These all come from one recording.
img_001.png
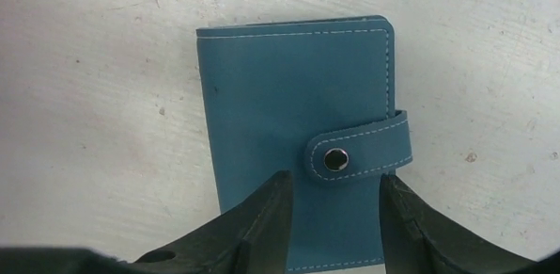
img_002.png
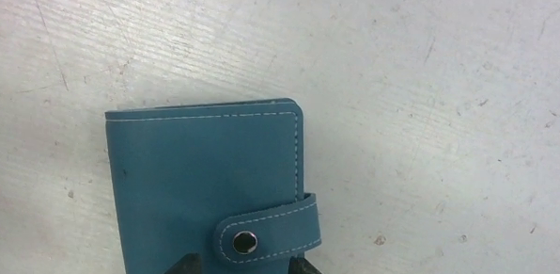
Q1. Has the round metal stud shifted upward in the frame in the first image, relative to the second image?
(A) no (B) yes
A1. (B) yes

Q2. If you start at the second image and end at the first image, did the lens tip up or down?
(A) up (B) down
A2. (B) down

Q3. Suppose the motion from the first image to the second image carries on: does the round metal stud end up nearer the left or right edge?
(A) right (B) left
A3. (B) left

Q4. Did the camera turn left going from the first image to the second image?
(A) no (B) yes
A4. (A) no

